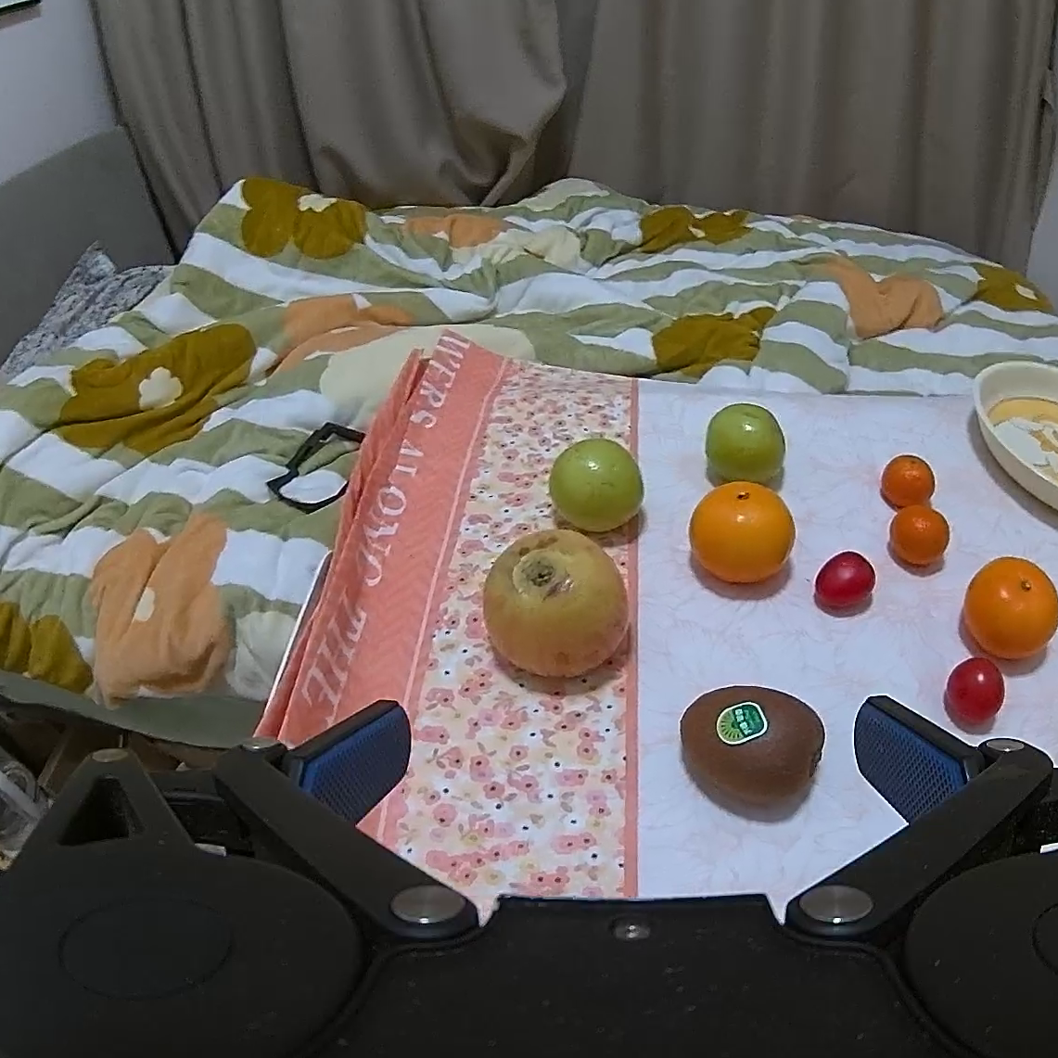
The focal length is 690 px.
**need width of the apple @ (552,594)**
6.7 centimeters

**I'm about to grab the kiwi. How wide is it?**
6.0 centimeters

